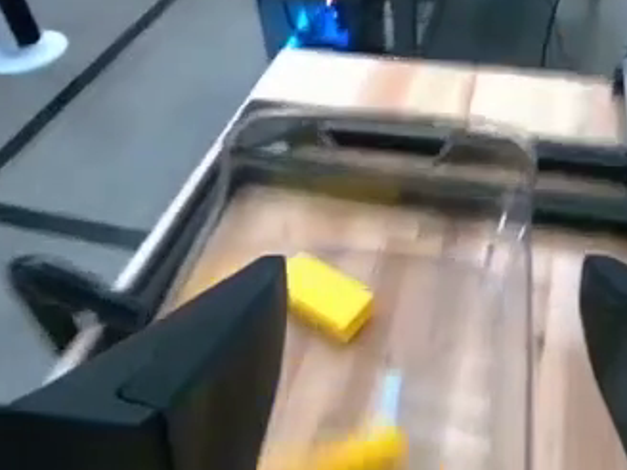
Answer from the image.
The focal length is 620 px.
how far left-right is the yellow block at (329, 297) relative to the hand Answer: Left 4.2 centimetres
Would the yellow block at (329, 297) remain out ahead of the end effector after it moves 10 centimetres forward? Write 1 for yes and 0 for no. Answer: 1
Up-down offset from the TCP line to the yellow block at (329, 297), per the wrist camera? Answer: Down 13.3 centimetres
